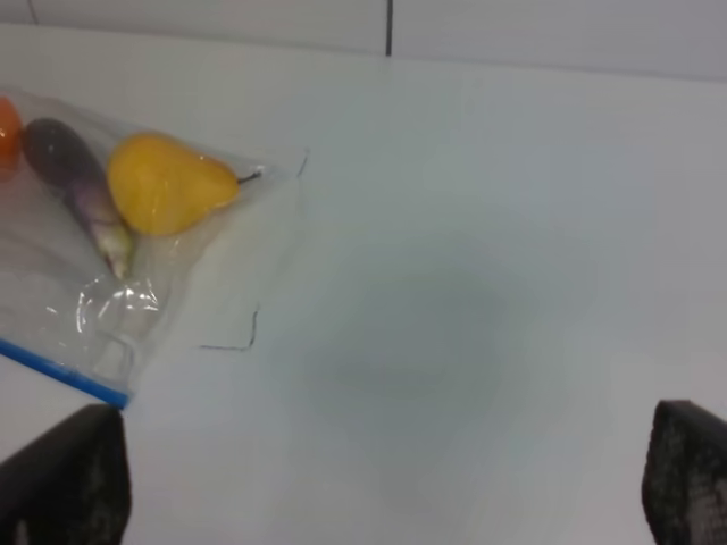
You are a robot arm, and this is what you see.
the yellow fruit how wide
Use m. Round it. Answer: I'd say 0.08 m.
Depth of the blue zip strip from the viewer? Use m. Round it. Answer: Roughly 0.46 m.
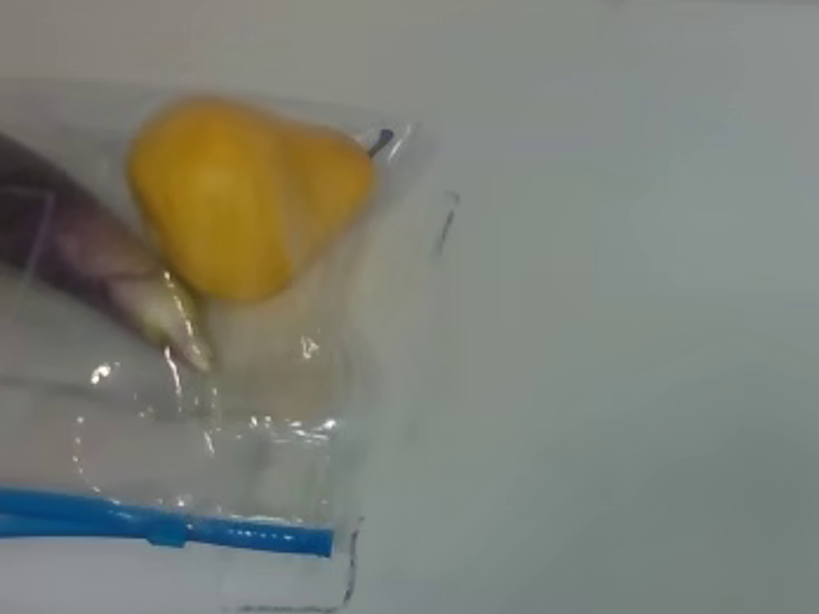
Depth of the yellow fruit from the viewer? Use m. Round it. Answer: Roughly 0.51 m.
